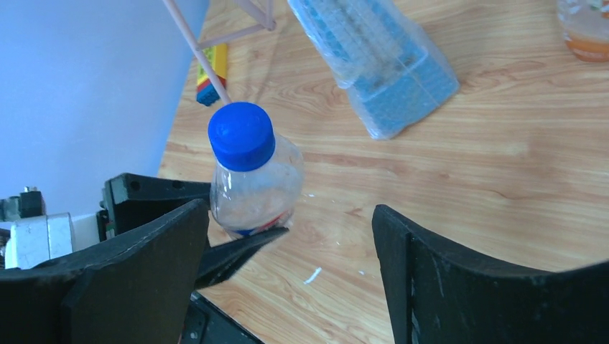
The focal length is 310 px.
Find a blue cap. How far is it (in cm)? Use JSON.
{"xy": [240, 129], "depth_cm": 14.1}
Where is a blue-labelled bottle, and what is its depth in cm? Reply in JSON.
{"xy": [258, 173], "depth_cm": 16.1}
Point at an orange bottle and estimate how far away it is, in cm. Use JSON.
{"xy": [590, 43], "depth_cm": 23.8}
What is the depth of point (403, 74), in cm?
29.3
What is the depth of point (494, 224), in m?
0.277
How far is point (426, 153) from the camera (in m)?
0.335
